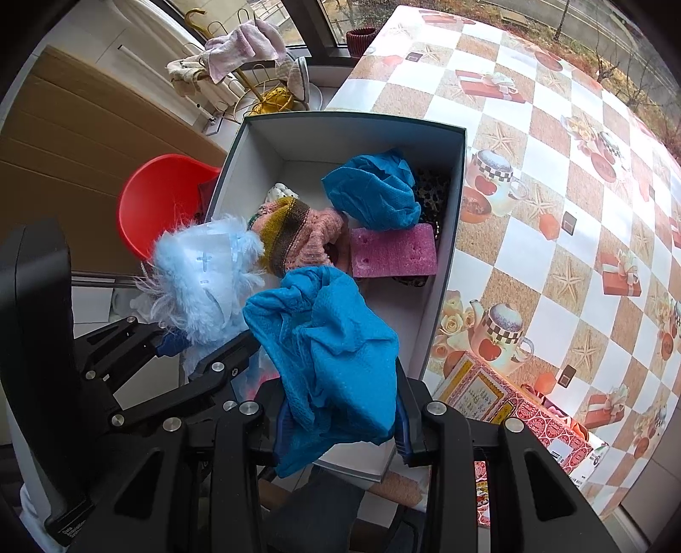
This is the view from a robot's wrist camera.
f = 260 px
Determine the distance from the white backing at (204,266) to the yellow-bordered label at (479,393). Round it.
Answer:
19 cm
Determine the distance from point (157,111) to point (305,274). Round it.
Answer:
80 cm
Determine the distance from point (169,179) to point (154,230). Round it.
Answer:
14 cm
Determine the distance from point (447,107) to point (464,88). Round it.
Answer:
5 cm
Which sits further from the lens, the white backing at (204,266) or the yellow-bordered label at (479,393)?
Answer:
The yellow-bordered label
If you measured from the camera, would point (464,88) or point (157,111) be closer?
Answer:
Point (464,88)
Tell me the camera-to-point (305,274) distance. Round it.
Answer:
11 cm
